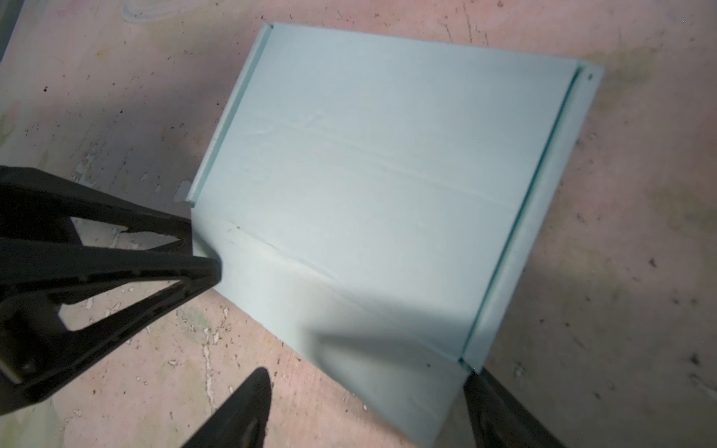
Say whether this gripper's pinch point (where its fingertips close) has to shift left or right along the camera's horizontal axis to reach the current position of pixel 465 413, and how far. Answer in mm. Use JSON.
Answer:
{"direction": "right", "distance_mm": 46}

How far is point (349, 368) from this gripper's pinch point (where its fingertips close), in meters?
0.010

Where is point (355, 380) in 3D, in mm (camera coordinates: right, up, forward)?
(-4, -55, 103)

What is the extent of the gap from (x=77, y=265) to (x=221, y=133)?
8.0 centimetres

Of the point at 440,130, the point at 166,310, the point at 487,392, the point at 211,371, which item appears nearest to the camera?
the point at 487,392

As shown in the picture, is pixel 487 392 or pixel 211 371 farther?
pixel 211 371

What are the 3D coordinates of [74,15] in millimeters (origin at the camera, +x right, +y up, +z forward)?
(-362, 257, 318)

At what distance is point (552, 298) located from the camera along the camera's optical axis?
0.360ft

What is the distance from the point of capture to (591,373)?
101 mm

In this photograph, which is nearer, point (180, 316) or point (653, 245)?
point (653, 245)

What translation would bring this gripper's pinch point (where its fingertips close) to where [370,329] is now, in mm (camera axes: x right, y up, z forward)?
(3, 17, 2)

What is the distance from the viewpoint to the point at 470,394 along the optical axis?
89mm

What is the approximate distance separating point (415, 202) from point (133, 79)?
31.9 centimetres

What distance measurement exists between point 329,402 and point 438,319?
0.277ft

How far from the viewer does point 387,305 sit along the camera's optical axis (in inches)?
3.71

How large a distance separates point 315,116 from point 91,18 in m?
0.398

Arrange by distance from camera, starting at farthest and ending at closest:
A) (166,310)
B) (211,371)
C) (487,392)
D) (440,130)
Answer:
(211,371), (166,310), (440,130), (487,392)

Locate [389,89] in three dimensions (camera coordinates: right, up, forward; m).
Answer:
(0.011, 0.059, 0.109)

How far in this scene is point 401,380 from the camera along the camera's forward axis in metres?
0.092

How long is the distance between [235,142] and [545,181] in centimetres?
14.0

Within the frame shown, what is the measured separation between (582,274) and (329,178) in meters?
0.115

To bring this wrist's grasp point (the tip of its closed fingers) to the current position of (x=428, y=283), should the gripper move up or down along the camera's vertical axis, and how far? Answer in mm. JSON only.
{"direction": "up", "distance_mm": 34}

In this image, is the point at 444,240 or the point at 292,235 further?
the point at 292,235

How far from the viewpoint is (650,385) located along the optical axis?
95mm

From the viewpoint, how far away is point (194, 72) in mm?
219

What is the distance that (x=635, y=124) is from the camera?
0.111 meters

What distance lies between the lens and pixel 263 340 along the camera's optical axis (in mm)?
153
